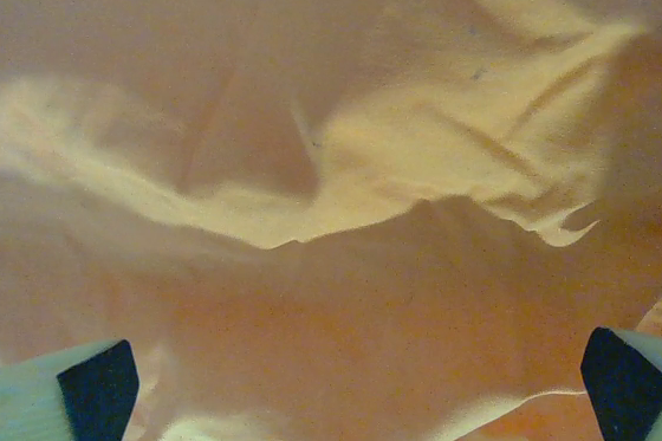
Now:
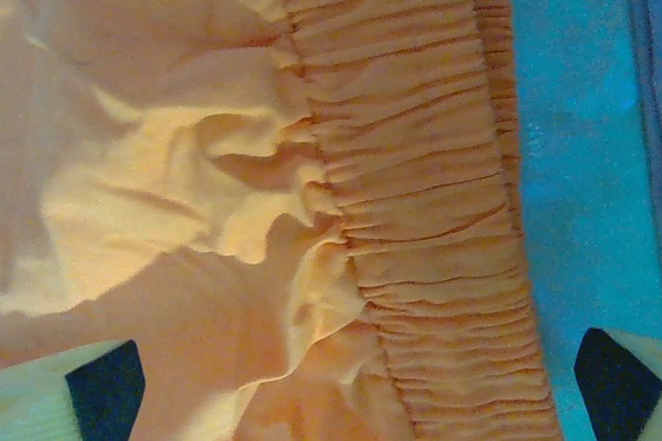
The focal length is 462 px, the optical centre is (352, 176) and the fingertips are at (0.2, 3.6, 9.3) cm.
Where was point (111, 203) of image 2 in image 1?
[436, 141]
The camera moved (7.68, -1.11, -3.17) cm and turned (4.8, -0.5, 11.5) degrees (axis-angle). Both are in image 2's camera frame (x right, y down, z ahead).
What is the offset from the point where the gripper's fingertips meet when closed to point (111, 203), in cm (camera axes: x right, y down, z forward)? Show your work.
Match in image 1: (436, 141)
Lens distortion: small
Corrected for the turn = (436, 141) rotated by (-4.8, 0.5, -11.5) degrees = (435, 163)
Disparity in x = 435 − 111 = 324 px
Pixels from centre = 435 − 352 = 83 px
Depth = (focal length × move right − pixels from centre × move ahead) / disparity = (462 × 7.68 − 83 × (-3.17)) / 324 = (3548.16 − (-263.11)) / 324 = 3811.27 / 324 = 11.8 cm
Right of the camera = (x − centre x) × depth / focal length = (111 − 352) × 11.8 / 462 = -6.2 cm
Down from the camera = (y − centre y) × depth / focal length = (203 − 176) × 11.8 / 462 = 0.7 cm
Offset = (right, down, depth) − fingertips = (-6.2, 0.7, 11.8) − (0.2, 3.6, 9.3) = (-6.4, -2.9, 2.5) cm
Between the fingers? no
